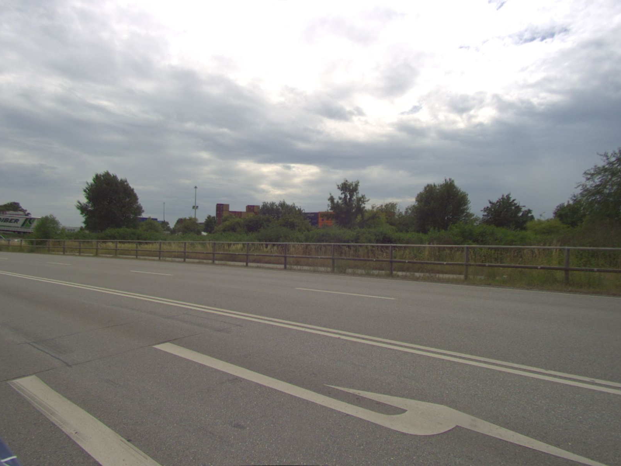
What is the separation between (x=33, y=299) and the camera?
873cm

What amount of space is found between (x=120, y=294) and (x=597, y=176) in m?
22.8

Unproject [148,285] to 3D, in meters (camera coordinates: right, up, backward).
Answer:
(-4.85, -1.53, -11.28)

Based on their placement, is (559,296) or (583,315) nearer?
(583,315)

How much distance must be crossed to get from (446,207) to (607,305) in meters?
51.3

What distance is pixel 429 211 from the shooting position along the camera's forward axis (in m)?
57.9

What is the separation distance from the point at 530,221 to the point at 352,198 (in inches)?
861

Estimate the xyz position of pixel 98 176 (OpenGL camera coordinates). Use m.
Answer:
(-36.82, 9.51, -65.02)

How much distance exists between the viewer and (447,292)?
1013 centimetres

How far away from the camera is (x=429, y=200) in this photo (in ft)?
192

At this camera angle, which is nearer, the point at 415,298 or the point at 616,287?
the point at 415,298

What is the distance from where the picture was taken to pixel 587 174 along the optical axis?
21.6 m

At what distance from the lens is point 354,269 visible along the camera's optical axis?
51.9 feet

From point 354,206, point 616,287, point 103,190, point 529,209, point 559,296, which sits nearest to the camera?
point 559,296

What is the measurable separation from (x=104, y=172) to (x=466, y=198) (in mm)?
60893

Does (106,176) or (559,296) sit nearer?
(559,296)

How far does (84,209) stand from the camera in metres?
64.5

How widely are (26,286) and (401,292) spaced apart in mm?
10970

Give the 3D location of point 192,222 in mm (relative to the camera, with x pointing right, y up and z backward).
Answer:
(-18928, 1600, -60700)

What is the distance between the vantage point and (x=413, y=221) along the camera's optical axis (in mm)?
58212

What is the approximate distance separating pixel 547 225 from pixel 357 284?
43.3m

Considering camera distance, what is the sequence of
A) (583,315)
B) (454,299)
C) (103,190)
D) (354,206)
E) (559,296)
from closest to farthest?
(583,315) → (454,299) → (559,296) → (354,206) → (103,190)

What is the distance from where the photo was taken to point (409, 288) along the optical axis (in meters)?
10.9
